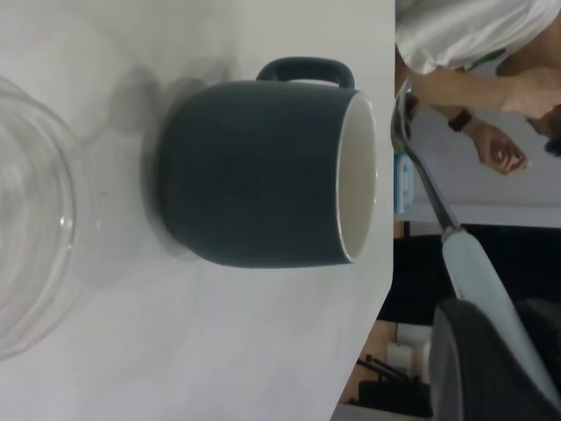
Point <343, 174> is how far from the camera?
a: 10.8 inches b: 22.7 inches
a
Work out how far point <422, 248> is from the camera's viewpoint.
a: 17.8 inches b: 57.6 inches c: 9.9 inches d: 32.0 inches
b
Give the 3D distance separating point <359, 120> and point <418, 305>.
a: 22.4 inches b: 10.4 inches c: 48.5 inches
c
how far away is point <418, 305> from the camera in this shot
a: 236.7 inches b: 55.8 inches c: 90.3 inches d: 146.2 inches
b
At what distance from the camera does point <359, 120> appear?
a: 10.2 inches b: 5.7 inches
a
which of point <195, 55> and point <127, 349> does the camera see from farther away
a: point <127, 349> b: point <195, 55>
b
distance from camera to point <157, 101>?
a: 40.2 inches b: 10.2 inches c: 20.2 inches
b
